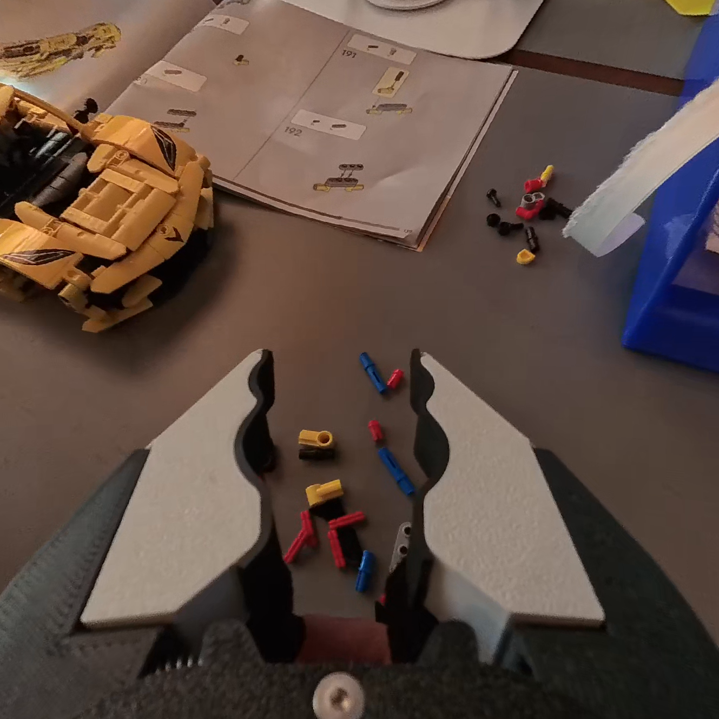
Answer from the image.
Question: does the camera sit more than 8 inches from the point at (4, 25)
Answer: yes

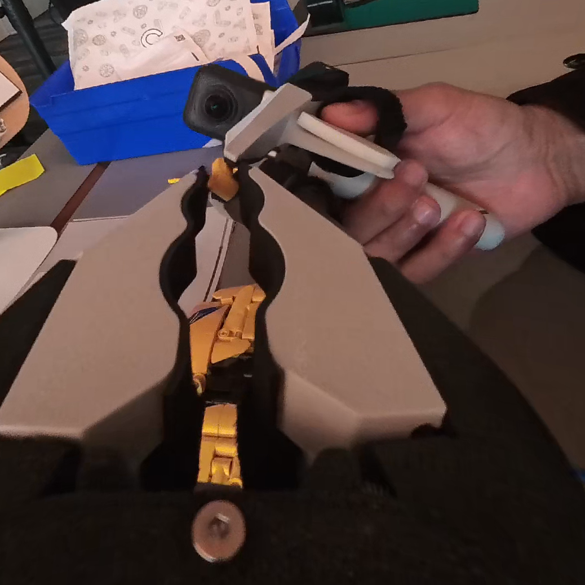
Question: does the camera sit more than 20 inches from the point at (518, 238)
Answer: no

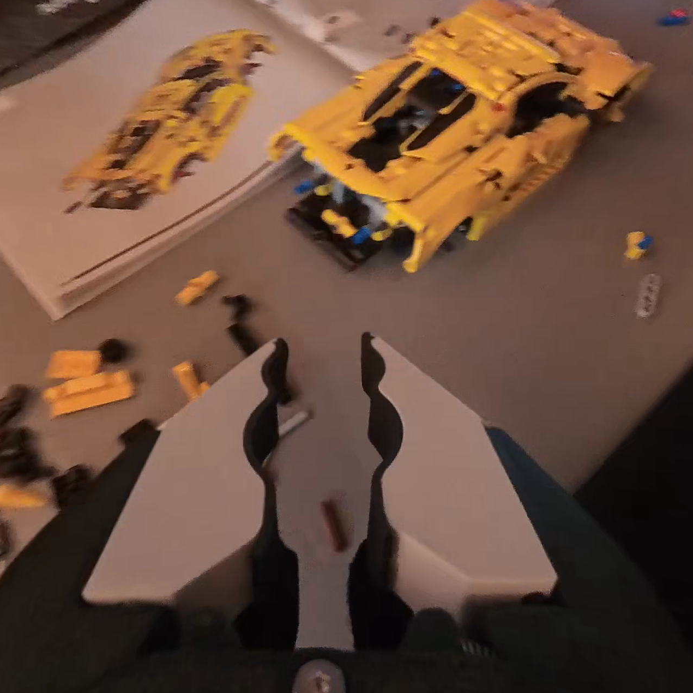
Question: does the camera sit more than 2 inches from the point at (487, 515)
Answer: yes

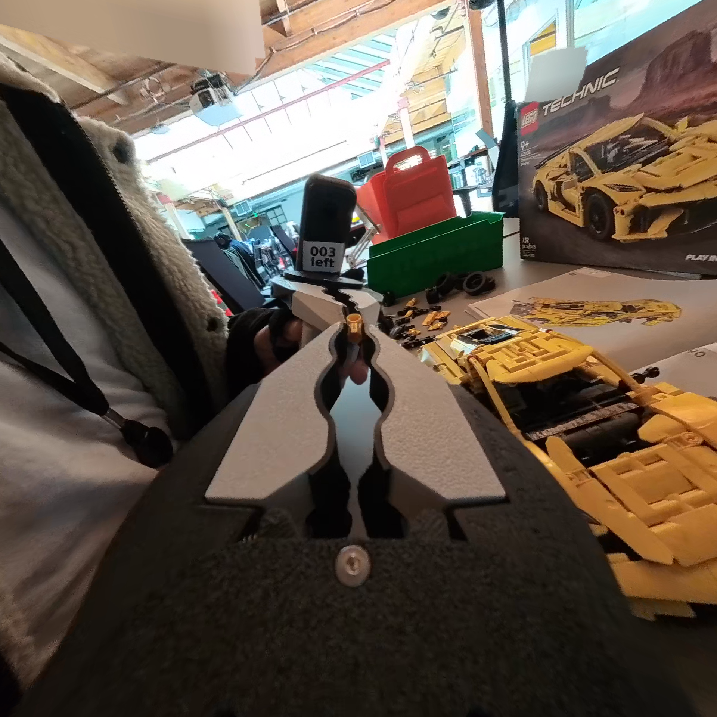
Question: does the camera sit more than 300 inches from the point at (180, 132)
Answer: no

